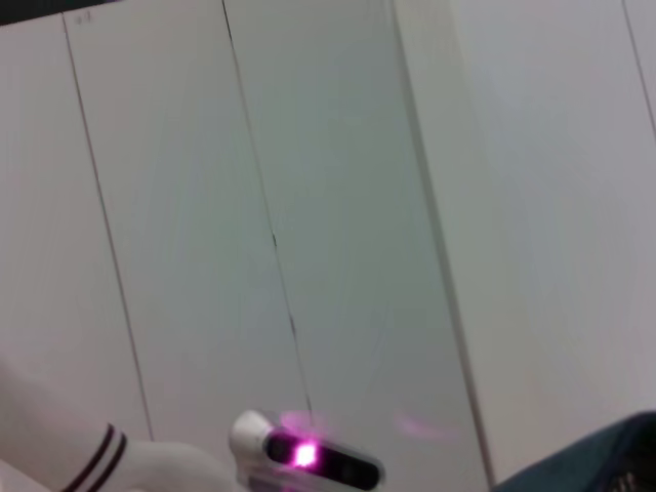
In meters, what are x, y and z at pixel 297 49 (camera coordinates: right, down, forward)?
(-0.079, -0.423, 1.320)

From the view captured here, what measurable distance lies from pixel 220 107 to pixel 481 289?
26.06 inches

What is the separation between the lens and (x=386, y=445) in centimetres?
135.6

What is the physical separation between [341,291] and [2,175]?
0.767 m

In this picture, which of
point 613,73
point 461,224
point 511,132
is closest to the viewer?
point 613,73

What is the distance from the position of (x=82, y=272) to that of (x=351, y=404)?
0.645 m

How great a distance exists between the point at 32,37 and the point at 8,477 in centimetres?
96.8

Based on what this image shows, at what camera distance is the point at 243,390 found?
1.360m

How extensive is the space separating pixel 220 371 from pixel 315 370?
206mm

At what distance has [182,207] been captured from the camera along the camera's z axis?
1330 millimetres

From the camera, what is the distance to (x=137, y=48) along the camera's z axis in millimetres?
1331

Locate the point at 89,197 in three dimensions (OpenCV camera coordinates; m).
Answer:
(-0.525, -0.111, 1.340)

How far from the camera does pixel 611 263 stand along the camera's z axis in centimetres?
73.5

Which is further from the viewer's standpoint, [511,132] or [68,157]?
[68,157]

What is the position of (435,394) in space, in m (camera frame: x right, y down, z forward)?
(0.214, 0.310, 1.331)

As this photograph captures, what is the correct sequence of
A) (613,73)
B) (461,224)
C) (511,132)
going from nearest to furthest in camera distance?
(613,73) → (511,132) → (461,224)

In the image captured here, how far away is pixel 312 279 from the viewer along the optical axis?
1.327 meters

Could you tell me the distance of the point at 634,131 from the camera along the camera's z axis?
64.4cm

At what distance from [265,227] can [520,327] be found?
1.881ft

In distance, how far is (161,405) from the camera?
53.85 inches

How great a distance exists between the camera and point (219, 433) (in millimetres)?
1373

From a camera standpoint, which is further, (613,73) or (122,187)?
(122,187)

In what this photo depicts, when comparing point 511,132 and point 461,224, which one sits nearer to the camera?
point 511,132
